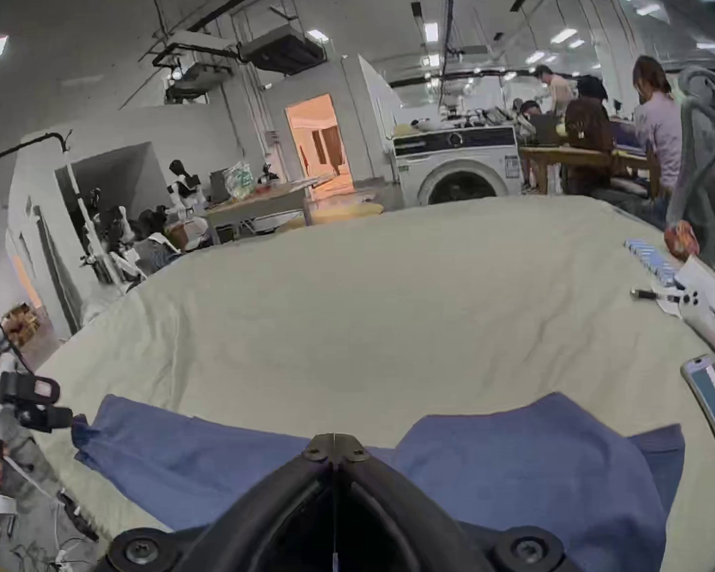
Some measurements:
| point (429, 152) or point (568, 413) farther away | point (429, 152) |
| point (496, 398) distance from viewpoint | 0.233 m |
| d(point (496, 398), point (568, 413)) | 0.073 m |
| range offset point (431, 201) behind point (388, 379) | 1.023 m |
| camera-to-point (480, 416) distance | 0.213 m |
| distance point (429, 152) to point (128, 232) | 3.203 m |
